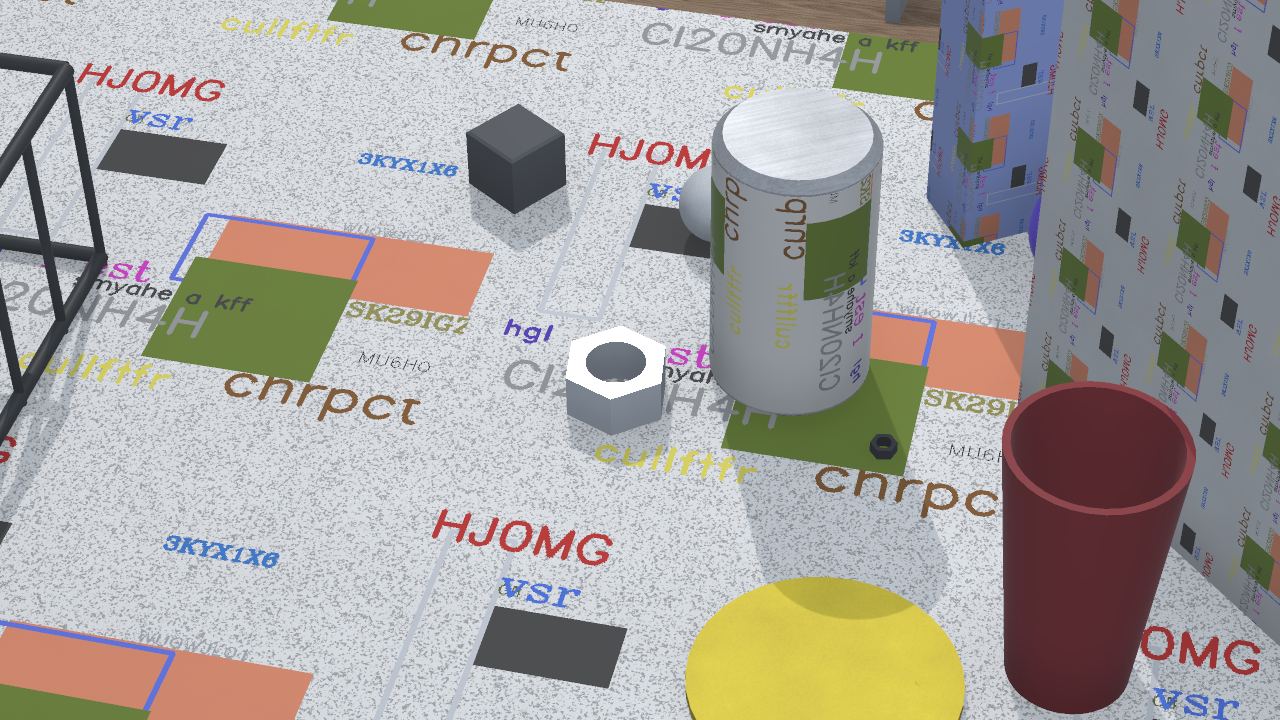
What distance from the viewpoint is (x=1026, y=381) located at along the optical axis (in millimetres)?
1100

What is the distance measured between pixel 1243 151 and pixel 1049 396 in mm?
108

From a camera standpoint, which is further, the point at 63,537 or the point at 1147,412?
the point at 63,537

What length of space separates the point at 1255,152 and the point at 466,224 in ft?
1.320

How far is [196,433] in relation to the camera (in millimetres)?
1106

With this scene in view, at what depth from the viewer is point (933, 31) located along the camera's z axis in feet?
8.682

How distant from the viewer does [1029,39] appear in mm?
1122

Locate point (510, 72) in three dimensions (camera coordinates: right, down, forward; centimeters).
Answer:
(-6.1, -13.5, 128.6)

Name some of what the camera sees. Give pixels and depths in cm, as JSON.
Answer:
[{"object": "can", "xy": [793, 250], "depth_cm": 104.7}, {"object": "nut", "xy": [612, 363], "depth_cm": 112.2}]

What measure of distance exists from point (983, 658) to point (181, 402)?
0.345 metres

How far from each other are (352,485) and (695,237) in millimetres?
206

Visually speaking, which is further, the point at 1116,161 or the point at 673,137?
the point at 673,137

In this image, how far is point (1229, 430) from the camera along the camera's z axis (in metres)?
0.991

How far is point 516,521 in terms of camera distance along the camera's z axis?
106.8cm

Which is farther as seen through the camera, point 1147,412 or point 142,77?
point 142,77

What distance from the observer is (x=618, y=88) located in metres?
1.276

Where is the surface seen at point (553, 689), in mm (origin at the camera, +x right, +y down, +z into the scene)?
(-32, 121, 1004)

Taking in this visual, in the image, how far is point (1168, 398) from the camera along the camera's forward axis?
1.017 m
